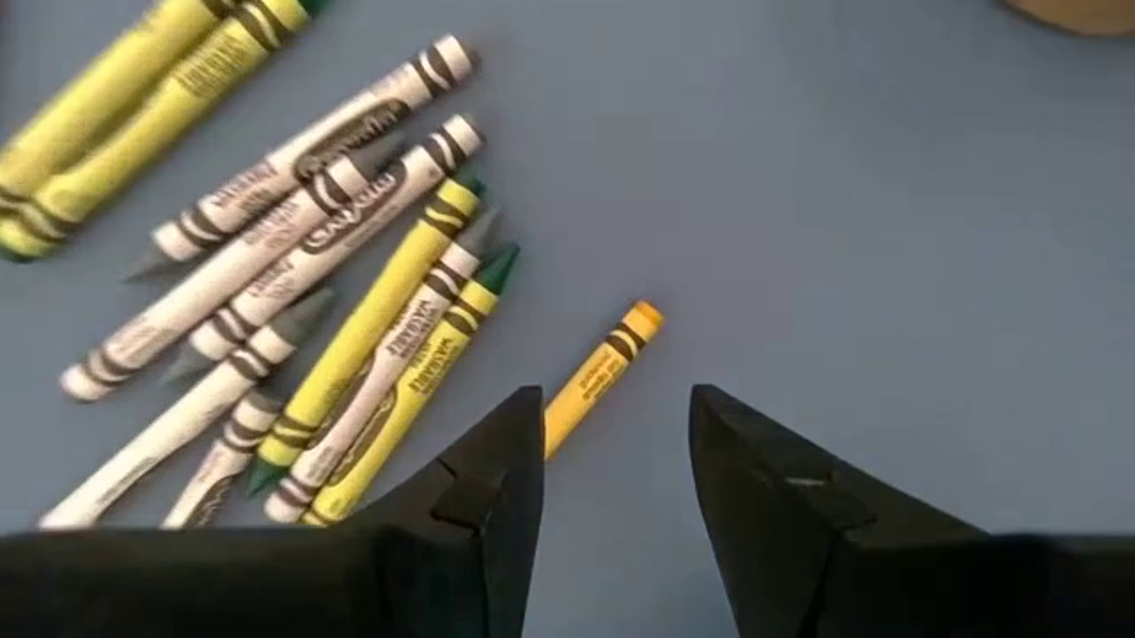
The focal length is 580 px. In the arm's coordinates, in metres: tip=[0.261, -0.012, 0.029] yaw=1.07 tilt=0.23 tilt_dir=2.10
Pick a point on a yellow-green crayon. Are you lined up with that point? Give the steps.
Yellow-green crayon: at (116, 80)
Spot straight below the gripper: (594, 367)
Offset right in the image ≈ -0.100 m
Offset up in the image ≈ 0.064 m
Image right, in the arm's axes = (cos(yaw), sin(yaw)) = (cos(1.07), sin(1.07)) = (0.480, 0.877)
Image up, in the arm's axes = (-sin(yaw), cos(yaw)) = (-0.877, 0.480)
Move = offset right × image right + offset up × image up = -0.100 × (0.480, 0.877) + 0.064 × (-0.877, 0.480) = (-0.104, -0.057) m
Goal = tip + move = (0.261, -0.012) + (-0.104, -0.057) = (0.157, -0.069) m
Distance to move = √((-0.104)² + (-0.057)²) = 0.119 m
Lined up (within 0.02 m)? 0.119 ≥ 0.02, so no
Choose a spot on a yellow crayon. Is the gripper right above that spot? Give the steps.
Yellow crayon: at (73, 185)
Spot straight below the gripper: (594, 367)
Offset right in the image ≈ -0.110 m
Offset up in the image ≈ 0.043 m
Image right, in the arm's axes = (cos(yaw), sin(yaw)) = (cos(1.07), sin(1.07)) = (0.480, 0.877)
Image up, in the arm's axes = (-sin(yaw), cos(yaw)) = (-0.877, 0.480)
Move = offset right × image right + offset up × image up = -0.110 × (0.480, 0.877) + 0.043 × (-0.877, 0.480) = (-0.091, -0.076) m
Goal = tip + move = (0.261, -0.012) + (-0.091, -0.076) = (0.170, -0.088) m
Distance to move = √((-0.091)² + (-0.076)²) = 0.119 m
Lined up (within 0.02 m)? 0.119 ≥ 0.02, so no
